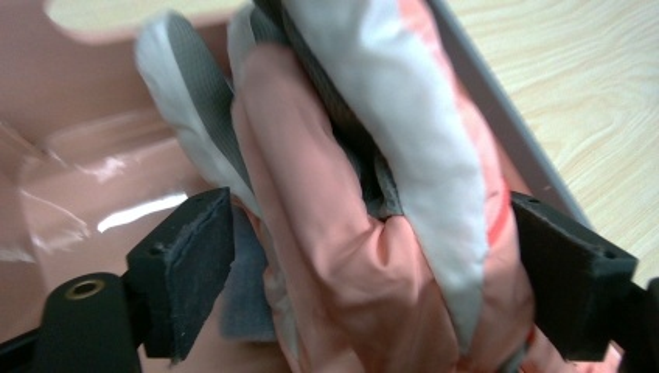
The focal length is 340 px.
less depth (pixel (532, 292) vs pixel (617, 149)) ... Pixel (532, 292).
camera depth of pixel (459, 153) ... 0.065 m.
pixel (20, 173) z-depth ... 0.158 m.
pixel (195, 296) z-depth ... 0.076 m.
pixel (628, 285) distance from lens ... 0.065 m.
Euclidean pixel (617, 149)–pixel (459, 153) ... 0.306 m.
